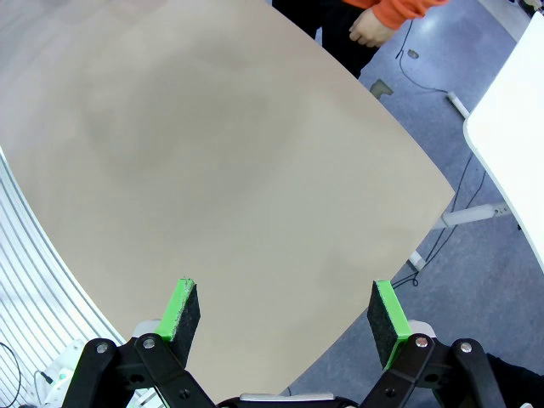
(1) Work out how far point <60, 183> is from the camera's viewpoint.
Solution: approx. 17.0in
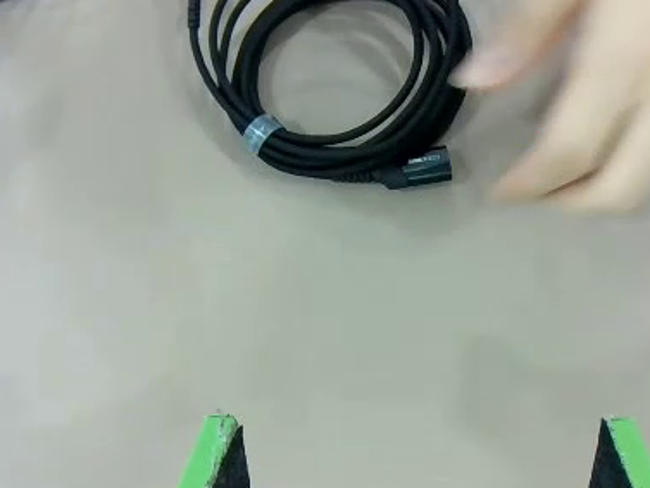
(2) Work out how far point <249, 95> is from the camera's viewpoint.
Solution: approx. 11.7in
